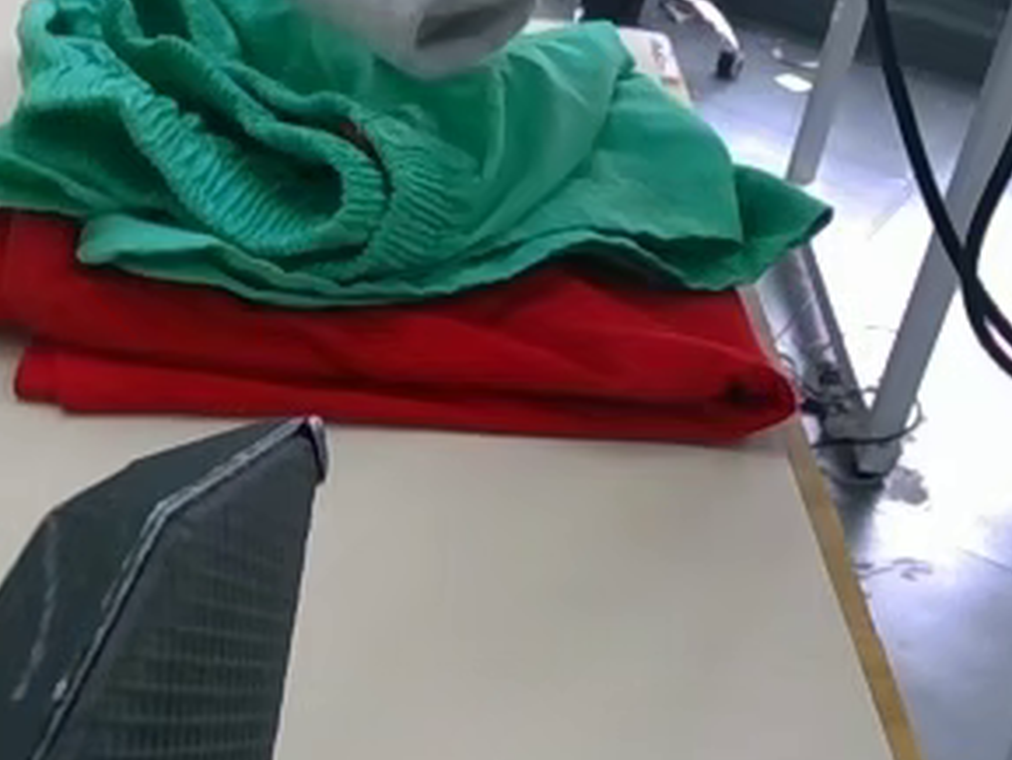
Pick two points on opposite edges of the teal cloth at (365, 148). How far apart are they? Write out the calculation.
Actual size ≈ 22.9 cm
Edges: (22, 69), (792, 248)
Apparent size = √((792 − 22)² + (248 − 69)²) = 791 px
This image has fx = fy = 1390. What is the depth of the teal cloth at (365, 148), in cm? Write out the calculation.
Depth = focal length × actual size ÷ apparent size = 1390 × 22.9 ÷ 791 = 40.2 cm
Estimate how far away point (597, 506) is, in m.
0.352
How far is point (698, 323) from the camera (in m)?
0.410
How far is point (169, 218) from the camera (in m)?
0.367
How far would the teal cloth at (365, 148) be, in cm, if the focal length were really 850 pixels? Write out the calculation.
Depth = focal length × actual size ÷ apparent size = 850 × 22.9 ÷ 791 = 24.6 cm
